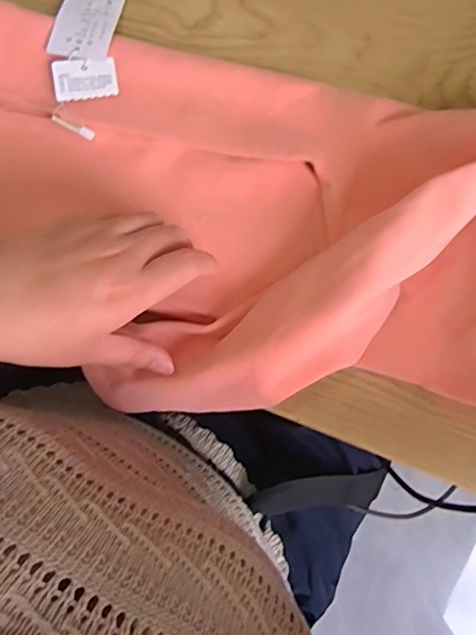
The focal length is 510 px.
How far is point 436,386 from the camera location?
0.332 m

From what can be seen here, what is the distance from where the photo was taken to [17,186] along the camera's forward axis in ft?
1.230

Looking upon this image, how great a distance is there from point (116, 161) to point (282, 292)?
16.2cm

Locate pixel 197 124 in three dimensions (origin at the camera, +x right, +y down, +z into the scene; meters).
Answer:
(-0.029, -0.144, 0.361)

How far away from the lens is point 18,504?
0.758 feet

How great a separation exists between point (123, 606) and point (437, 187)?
0.851ft

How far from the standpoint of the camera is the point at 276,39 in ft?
1.243

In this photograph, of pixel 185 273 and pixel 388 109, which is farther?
pixel 388 109

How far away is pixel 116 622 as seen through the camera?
214mm

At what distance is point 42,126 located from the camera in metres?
0.375

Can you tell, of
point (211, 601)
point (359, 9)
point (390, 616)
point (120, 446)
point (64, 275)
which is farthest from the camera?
point (390, 616)

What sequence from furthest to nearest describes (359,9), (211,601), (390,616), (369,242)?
(390,616), (359,9), (369,242), (211,601)

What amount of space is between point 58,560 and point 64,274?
128 millimetres

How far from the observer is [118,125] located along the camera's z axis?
1.219 feet

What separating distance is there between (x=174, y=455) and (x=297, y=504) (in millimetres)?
164

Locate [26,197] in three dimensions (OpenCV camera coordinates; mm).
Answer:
(-153, -90, 374)

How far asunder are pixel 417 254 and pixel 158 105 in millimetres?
219

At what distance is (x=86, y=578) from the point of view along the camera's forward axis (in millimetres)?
222

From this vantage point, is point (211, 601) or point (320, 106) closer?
point (211, 601)

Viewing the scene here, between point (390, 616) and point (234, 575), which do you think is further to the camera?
point (390, 616)

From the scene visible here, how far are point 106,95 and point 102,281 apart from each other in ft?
0.604

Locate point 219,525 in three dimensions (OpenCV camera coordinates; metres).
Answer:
(-0.008, 0.102, 0.271)

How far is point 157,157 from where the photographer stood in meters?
0.367
